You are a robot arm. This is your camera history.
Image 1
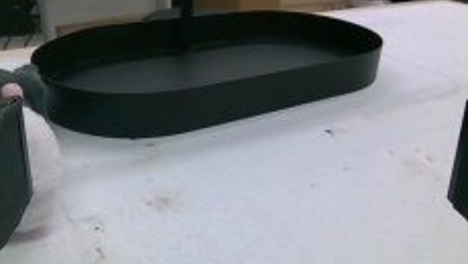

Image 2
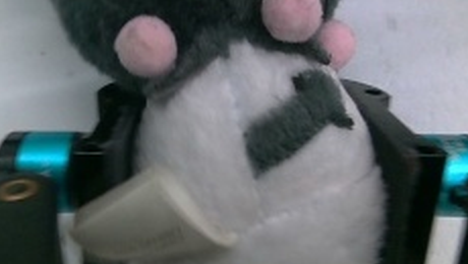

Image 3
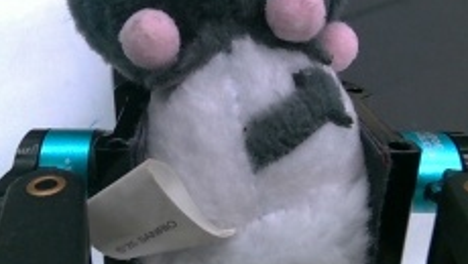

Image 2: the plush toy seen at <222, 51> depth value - 7 centimeters
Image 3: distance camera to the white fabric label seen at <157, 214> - 8 centimeters
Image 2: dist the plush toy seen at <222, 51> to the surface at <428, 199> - 4 centimeters
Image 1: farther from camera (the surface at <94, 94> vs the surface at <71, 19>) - the surface at <71, 19>
